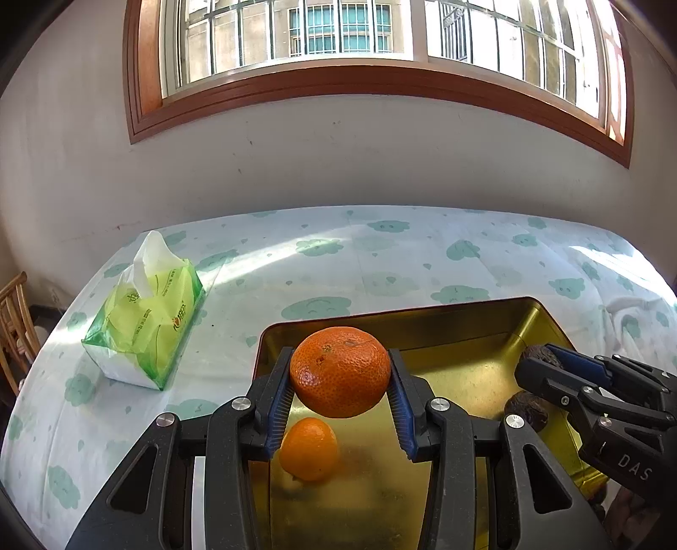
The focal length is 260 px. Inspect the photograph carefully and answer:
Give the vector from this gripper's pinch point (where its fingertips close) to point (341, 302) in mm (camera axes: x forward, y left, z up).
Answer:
(139, -1, 19)

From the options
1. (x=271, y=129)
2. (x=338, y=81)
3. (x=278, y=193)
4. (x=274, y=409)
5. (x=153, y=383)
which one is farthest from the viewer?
(x=278, y=193)

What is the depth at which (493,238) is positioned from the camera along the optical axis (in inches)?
14.70

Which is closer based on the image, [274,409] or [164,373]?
[274,409]

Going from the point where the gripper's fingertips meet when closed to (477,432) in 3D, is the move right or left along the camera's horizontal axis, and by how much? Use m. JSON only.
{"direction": "right", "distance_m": 0.045}

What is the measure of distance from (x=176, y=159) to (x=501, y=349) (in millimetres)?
746

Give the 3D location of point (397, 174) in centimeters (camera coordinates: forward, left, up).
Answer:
(53.0, -12.6, 24.9)

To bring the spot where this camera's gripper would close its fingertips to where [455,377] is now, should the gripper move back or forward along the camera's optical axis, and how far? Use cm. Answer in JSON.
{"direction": "forward", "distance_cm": 5.9}

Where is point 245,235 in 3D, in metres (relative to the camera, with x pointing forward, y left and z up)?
(0.395, 0.152, 0.083)

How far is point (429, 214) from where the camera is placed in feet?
1.431

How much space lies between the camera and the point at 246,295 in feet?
0.920

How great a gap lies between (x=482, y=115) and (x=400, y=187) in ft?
0.889

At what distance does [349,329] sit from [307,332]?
0.084 metres

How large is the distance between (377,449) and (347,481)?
3.1 cm

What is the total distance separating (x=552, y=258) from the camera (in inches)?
12.59

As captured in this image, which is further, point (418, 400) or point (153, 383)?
point (153, 383)

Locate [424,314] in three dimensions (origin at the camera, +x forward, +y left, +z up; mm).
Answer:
(190, -64, -21)

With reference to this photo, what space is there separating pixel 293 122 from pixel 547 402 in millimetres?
607

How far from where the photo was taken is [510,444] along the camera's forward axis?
0.176 feet

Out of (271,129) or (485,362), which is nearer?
(485,362)

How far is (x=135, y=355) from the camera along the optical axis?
6.19 inches

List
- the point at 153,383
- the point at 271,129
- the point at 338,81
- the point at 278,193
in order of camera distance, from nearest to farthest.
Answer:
the point at 153,383
the point at 338,81
the point at 271,129
the point at 278,193

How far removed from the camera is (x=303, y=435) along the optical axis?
5.13 inches

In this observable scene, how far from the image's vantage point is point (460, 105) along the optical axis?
41.5cm

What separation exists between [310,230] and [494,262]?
278mm

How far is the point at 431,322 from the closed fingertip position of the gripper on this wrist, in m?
0.098

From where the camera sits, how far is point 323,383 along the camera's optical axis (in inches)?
3.48
